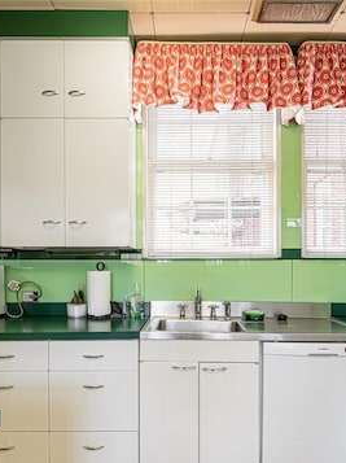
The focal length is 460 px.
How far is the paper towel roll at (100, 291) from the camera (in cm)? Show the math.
Edges: (97, 270), (97, 318)
True size ≈ 30.7 cm
Apparent size = 318 - 270 = 48 px
Distance = focal length * true size / apparent size = 460 * 30.7 / 48 = 294.2 cm
